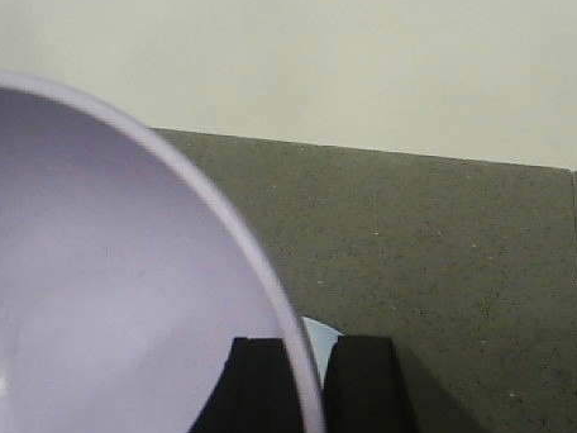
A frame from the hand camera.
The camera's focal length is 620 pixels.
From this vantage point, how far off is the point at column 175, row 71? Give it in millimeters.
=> It's about 724 mm away.
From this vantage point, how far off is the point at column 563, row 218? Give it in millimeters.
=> It's about 595 mm away.
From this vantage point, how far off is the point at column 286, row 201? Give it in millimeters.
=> It's about 646 mm away.
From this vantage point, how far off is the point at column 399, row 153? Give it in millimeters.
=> It's about 698 mm away.
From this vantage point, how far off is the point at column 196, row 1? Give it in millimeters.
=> It's about 662 mm away.
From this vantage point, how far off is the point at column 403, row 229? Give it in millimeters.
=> It's about 598 mm away.
